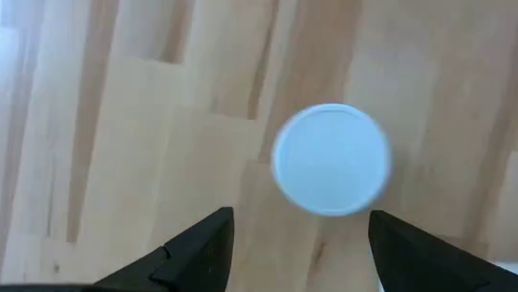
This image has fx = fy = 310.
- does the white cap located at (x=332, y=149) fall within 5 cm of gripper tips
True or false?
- true
